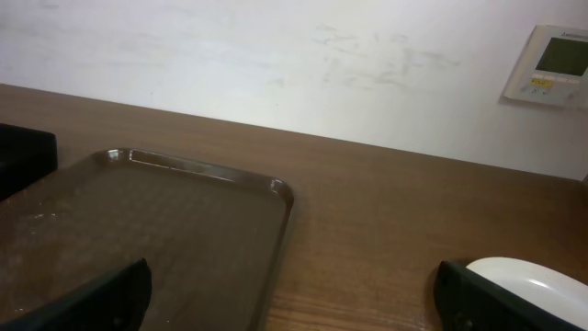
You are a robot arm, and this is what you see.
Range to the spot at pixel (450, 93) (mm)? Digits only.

566

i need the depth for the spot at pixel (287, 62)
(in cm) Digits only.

56.9

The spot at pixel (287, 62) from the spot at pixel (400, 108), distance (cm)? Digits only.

24.0

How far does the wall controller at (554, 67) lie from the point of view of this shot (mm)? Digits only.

525

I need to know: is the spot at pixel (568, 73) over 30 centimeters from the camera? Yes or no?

yes

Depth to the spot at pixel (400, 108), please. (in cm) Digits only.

58.9

